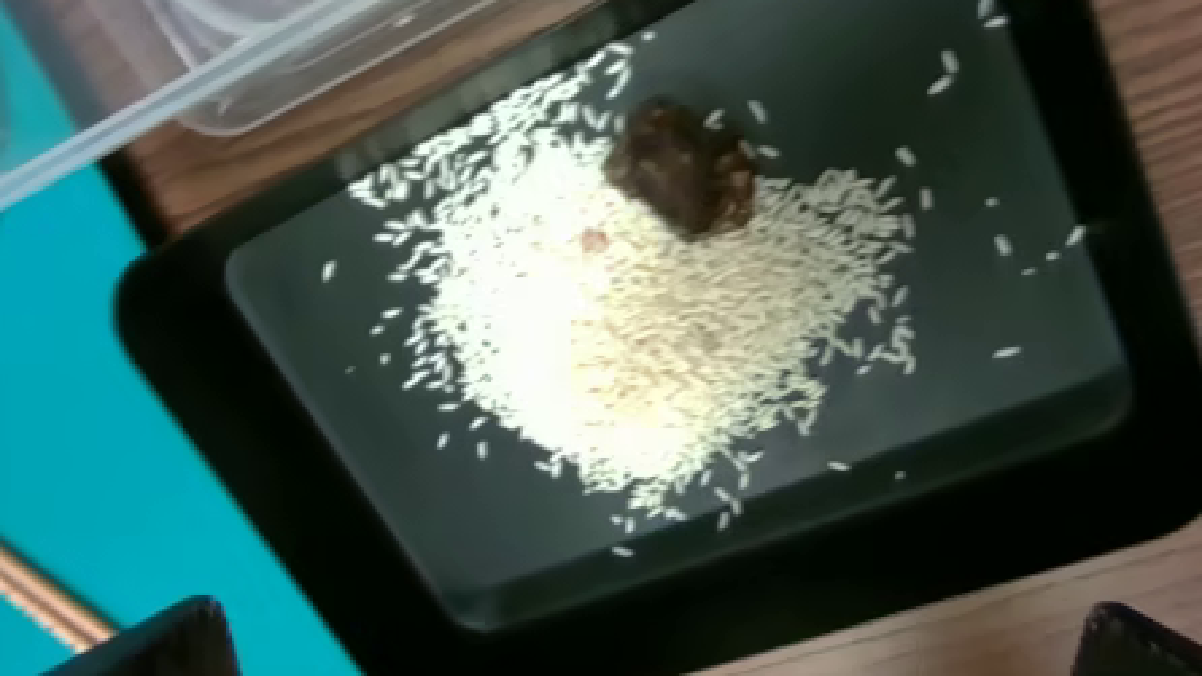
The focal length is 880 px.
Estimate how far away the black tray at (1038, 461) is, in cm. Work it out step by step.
Actual span ≈ 19.3 cm
Edge pixels: (560, 31), (759, 649)
Span in pixels = √((759 − 560)² + (649 − 31)²) = 649 px
Distance from the camera = focal length × actual span / span in pixels = 880 × 19.3 / 649 = 26.2 cm
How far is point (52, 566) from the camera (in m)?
0.349
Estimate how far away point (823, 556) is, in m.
0.287
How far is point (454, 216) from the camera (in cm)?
26.7
